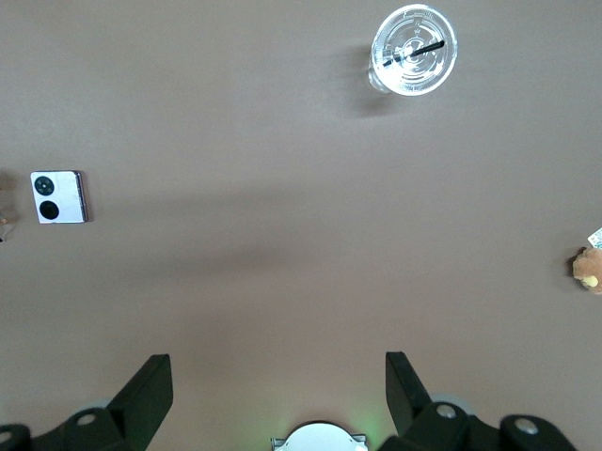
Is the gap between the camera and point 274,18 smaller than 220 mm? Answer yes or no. no
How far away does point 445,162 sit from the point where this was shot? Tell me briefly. Maybe 583 mm.
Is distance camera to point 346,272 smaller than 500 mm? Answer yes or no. no
